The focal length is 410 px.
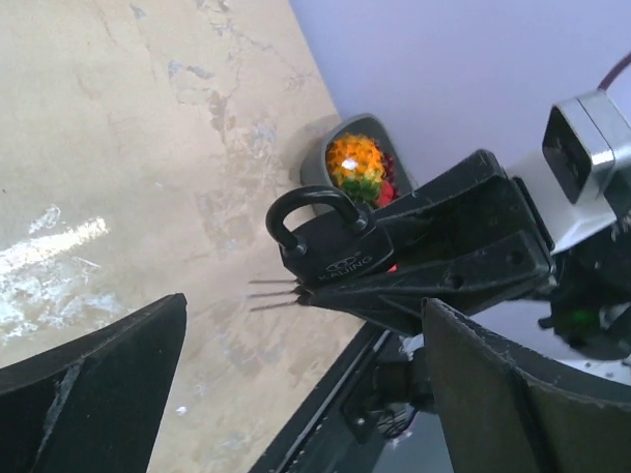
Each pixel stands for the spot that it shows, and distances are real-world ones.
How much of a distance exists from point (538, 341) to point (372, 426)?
0.41m

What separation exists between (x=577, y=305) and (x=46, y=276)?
0.43 metres

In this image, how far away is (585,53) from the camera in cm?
58.3

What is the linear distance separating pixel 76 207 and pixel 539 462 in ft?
1.34

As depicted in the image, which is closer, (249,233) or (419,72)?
(249,233)

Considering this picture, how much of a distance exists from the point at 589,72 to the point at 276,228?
0.63 meters

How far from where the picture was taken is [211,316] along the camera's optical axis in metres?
0.46

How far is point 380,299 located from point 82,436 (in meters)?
0.17

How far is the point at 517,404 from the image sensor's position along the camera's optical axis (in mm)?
71

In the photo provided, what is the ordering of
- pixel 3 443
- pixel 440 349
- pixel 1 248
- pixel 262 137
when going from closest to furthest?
1. pixel 3 443
2. pixel 440 349
3. pixel 1 248
4. pixel 262 137

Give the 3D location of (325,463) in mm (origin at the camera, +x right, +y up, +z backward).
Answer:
(14, -296, -523)

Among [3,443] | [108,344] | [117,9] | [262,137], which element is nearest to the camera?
[3,443]

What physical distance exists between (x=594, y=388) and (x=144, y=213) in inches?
16.73

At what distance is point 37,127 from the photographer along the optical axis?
14.40 inches

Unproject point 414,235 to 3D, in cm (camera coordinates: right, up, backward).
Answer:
(6.4, 0.1, -25.7)

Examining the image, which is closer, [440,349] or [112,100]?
[440,349]

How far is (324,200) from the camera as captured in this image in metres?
0.18

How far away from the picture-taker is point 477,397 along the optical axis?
9.0cm

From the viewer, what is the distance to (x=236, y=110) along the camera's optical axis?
1.845ft

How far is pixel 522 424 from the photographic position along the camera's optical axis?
70mm

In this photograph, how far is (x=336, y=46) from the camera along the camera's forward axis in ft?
2.54

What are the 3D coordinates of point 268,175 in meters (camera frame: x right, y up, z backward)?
(-0.067, 0.088, -0.581)

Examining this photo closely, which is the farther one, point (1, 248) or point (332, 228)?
point (1, 248)
